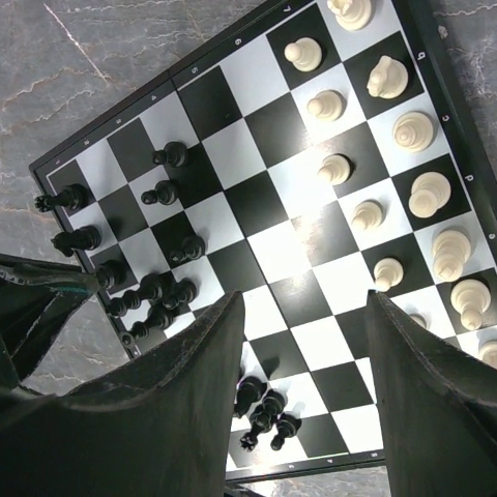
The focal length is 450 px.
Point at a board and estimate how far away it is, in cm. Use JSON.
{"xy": [222, 104], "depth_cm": 25.4}
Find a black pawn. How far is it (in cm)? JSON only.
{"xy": [164, 194], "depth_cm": 27.5}
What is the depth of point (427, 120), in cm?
21.6
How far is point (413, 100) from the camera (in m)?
0.219
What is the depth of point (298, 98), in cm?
23.8
